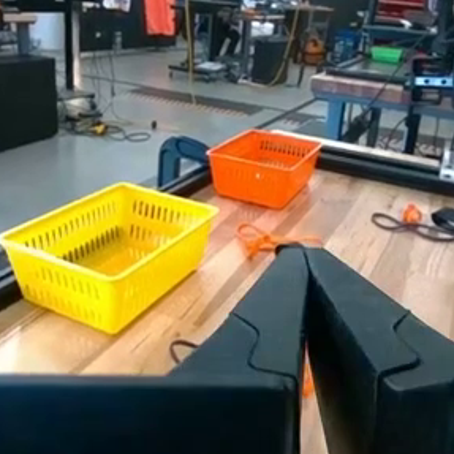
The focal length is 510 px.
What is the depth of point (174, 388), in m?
0.035
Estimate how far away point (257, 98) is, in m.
5.085
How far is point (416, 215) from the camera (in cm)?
62.6
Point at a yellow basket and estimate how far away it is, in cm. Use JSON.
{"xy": [102, 253], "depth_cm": 47.5}
